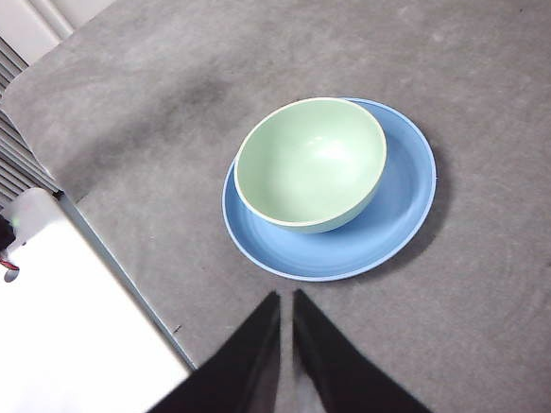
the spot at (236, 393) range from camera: 7 centimeters
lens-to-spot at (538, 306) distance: 31 centimeters
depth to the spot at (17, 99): 66 centimeters
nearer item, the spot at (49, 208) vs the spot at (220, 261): the spot at (220, 261)
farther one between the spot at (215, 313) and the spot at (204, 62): the spot at (204, 62)
